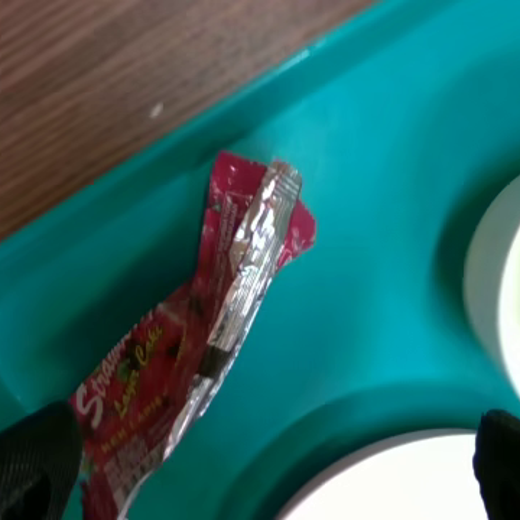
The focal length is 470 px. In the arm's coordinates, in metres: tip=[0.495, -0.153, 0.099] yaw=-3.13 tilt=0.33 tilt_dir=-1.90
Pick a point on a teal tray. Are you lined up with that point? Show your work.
Teal tray: pixel (457, 87)
Going straight down, the gripper lands at: (250, 308)
Offset right in the image ≈ 0.083 m
Offset up in the image ≈ 0.091 m
Image right, in the arm's axes = (cos(yaw), sin(yaw)) = (cos(-3.13), sin(-3.13)) = (-1.000, -0.012)
Image up, in the arm's axes = (-sin(yaw), cos(yaw)) = (0.012, -1.000)
Move = offset right × image right + offset up × image up = 0.083 × (-1.000, -0.012) + 0.091 × (0.012, -1.000) = (-0.082, -0.092) m
New position = tip + move = (0.495, -0.153) + (-0.082, -0.092) = (0.413, -0.245) m
Distance to move = √((-0.082)² + (-0.092)²) = 0.123 m
Lined up (within 0.02 m)? 0.123 ≥ 0.02, so no
